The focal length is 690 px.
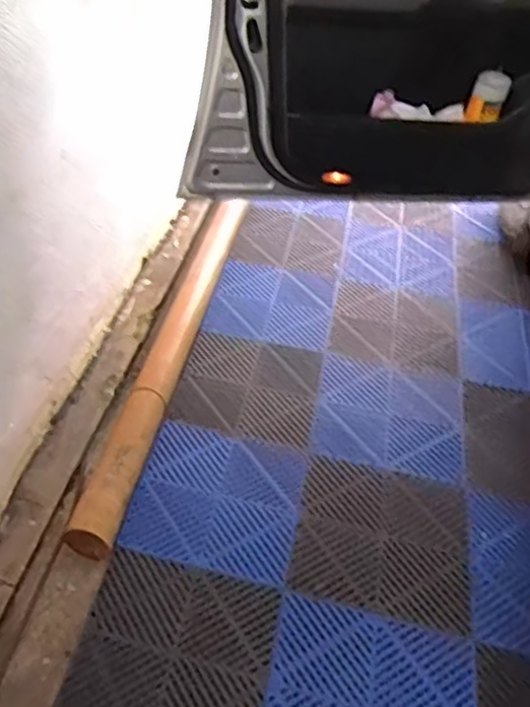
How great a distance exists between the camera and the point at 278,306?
229.2 centimetres

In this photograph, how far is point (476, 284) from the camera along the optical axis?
2474 millimetres

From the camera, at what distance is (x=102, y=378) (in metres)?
1.933

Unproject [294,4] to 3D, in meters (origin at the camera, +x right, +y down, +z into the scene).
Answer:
(0.059, -0.693, 1.334)

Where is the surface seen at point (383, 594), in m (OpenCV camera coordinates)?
(0.251, 0.524, 1.610)

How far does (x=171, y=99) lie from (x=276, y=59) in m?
0.791

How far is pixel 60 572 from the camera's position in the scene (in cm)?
156.5

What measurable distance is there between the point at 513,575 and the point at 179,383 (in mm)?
950

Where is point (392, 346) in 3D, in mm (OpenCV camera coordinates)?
(383, -28, 2197)

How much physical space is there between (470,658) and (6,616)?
3.187 ft

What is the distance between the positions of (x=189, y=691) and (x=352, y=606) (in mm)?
396

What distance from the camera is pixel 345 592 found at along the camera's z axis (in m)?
1.603

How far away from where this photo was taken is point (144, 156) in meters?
2.265

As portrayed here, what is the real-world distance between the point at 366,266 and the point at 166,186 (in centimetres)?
77.3

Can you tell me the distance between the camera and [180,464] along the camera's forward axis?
1784mm

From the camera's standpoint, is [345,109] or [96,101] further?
[96,101]

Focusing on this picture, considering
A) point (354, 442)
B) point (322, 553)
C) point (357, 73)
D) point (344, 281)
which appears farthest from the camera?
point (344, 281)

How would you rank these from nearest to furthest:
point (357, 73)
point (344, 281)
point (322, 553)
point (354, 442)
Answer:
point (357, 73) < point (322, 553) < point (354, 442) < point (344, 281)

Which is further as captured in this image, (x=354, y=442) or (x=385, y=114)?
(x=354, y=442)

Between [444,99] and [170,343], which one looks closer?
[444,99]

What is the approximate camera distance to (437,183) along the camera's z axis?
174.7cm

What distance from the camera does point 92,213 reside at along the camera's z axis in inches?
70.85

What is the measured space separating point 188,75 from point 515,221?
1.265 meters
